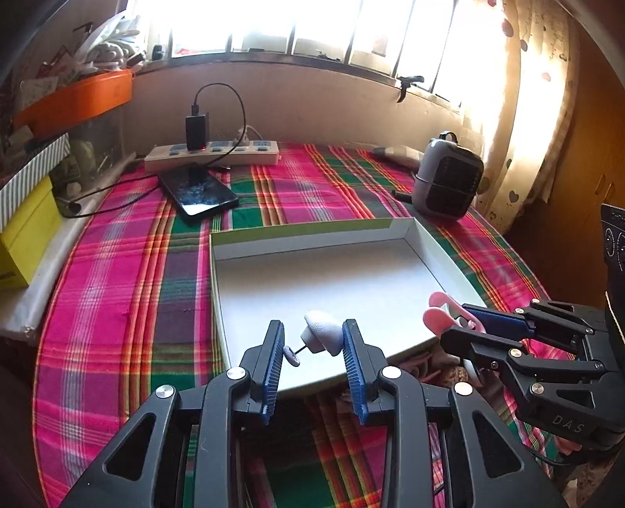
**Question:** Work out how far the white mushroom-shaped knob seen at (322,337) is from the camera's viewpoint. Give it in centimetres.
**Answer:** 10.7 cm

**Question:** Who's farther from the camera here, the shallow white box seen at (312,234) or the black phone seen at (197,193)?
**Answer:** the black phone

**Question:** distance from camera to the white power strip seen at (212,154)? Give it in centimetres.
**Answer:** 35.9 cm

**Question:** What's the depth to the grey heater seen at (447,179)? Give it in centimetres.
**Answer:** 31.7 cm

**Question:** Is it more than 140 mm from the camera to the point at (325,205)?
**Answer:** yep

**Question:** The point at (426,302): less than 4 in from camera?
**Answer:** nope

